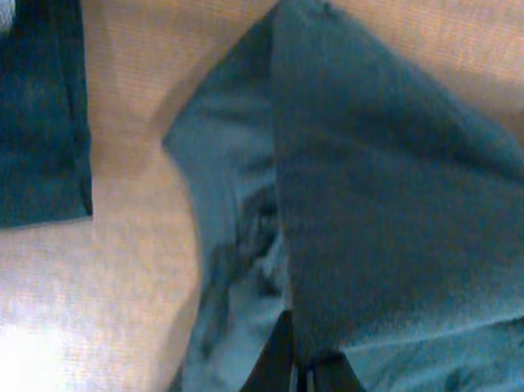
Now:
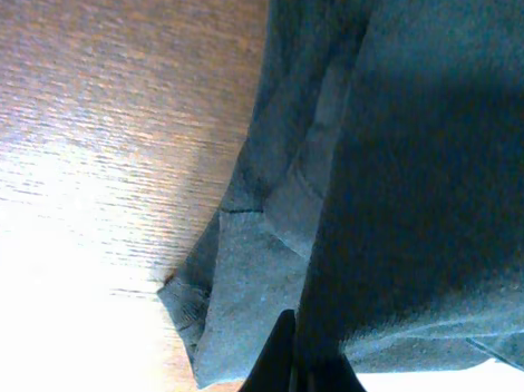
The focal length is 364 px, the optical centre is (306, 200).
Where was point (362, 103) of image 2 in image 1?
[263, 288]
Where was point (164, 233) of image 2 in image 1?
[149, 376]
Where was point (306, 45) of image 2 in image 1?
[230, 261]
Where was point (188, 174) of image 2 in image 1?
[166, 336]
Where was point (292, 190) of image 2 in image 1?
[229, 340]
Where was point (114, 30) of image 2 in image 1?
[130, 264]
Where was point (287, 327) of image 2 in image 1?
on the gripper
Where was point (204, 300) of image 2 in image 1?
out of view
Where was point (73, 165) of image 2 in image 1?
[96, 338]
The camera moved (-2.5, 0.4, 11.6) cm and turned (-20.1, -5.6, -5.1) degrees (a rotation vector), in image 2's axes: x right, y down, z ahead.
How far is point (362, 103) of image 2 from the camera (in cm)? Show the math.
Same point in image 1: (263, 288)
Lens distortion: small
Corrected for the turn = (263, 288) rotated by (20.1, 5.6, 5.1) degrees = (298, 156)
Shift in x = 298 - 362 = -64 px
Pixels from centre = 298 - 306 = -8 px
Depth = (focal length * move right - pixels from centre * move ahead) / shift = (364 * (-2.5) - (-8) * 11.6) / (-64) = (-910 - (-92.8)) / (-64) = -817.2 / (-64) = 12.8 cm
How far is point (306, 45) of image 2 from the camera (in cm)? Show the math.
Same point in image 1: (230, 261)
Lens distortion: small
Corrected for the turn = (230, 261) rotated by (20.1, 5.6, 5.1) degrees = (267, 127)
Shift in y = 127 - 45 = 82 px
Pixels from centre = 127 - 200 = -73 px
Depth = (focal length * move down - pixels from centre * move ahead) / shift = (364 * 0.4 - (-73) * 11.6) / 82 = (145.6 - (-846.8)) / 82 = 992.4 / 82 = 12.1 cm
